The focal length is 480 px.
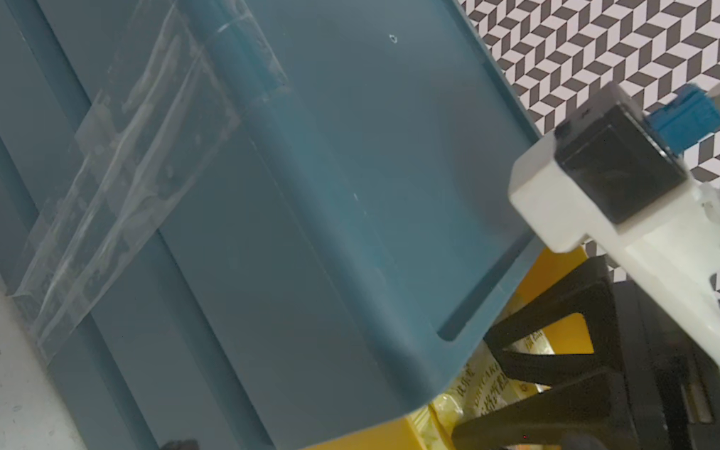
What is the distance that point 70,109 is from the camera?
0.167 meters

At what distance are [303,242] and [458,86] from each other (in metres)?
0.131

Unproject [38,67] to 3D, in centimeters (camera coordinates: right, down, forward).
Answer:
(-12.1, -5.5, 16.7)

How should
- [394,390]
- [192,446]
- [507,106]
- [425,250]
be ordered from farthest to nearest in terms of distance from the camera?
[507,106] > [425,250] > [394,390] > [192,446]

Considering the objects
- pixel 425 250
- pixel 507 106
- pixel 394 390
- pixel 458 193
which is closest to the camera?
pixel 394 390

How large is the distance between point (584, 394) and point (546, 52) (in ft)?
2.368

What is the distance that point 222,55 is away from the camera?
0.400ft

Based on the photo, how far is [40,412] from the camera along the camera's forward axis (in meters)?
0.250

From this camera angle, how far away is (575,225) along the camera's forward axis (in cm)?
16.8

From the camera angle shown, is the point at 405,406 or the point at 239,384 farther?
the point at 239,384

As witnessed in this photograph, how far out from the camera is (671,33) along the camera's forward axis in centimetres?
69.7

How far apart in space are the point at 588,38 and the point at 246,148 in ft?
2.596

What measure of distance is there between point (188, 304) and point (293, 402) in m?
0.049

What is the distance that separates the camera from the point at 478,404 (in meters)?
0.246

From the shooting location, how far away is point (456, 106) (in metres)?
0.212

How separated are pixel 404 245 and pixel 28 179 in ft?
0.556

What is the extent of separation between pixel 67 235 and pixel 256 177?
0.389 ft

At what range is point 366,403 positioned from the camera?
0.131 meters

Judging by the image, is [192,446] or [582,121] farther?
[582,121]

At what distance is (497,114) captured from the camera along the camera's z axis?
0.795ft

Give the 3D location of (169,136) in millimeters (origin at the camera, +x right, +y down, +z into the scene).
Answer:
(-58, -26, 141)

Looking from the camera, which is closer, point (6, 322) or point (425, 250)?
point (425, 250)

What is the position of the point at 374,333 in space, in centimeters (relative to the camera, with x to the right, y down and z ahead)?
(0.3, 2.4, 12.3)
